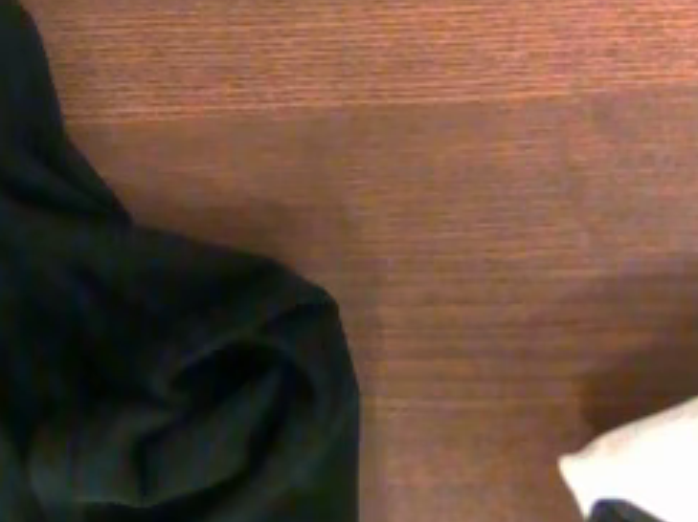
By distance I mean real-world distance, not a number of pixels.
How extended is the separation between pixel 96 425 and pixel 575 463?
0.152 metres

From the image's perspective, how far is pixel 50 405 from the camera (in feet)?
0.946

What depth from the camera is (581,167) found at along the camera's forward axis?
0.331m

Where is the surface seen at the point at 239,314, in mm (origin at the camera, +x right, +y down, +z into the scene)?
(-34, 16, 285)

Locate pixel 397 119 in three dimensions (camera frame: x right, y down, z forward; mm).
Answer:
(15, -48, 324)

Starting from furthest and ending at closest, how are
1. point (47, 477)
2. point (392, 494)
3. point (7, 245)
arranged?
point (392, 494) → point (7, 245) → point (47, 477)

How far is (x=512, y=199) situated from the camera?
12.92 inches

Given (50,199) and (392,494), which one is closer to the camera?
(50,199)

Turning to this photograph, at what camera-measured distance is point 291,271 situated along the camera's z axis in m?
0.319

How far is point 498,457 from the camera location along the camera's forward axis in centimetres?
32.6

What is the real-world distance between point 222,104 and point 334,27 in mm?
47

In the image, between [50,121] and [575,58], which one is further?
[575,58]

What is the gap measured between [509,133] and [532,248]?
0.129 feet

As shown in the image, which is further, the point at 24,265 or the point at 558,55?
the point at 558,55

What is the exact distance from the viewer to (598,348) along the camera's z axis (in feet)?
1.084

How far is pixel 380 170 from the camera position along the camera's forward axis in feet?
1.060

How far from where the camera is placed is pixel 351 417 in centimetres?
30.5

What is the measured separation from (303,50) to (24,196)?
10.7cm

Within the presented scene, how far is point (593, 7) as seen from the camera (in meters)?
0.333

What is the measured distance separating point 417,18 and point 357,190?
6.2 cm

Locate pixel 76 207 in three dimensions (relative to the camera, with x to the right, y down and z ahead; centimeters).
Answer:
(-9.0, -1.8, 30.0)

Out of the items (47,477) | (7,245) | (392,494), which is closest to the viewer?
(47,477)

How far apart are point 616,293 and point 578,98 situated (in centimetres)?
6.6
